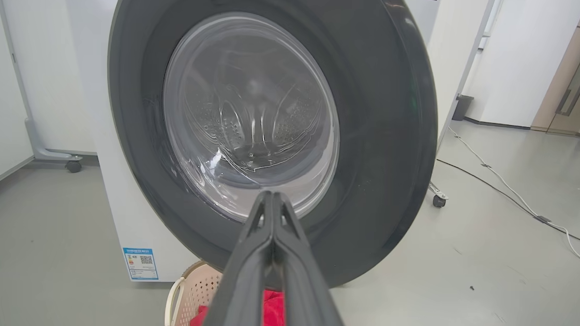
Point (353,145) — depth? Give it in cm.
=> 25.4 centimeters
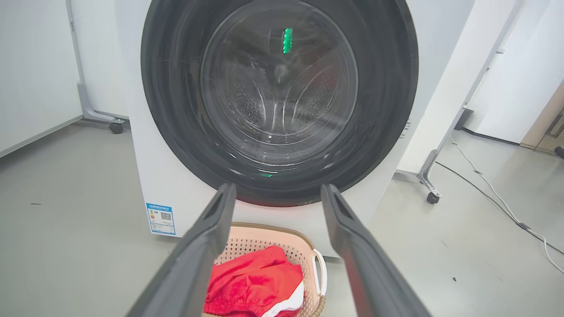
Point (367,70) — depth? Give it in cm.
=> 34.8 centimeters
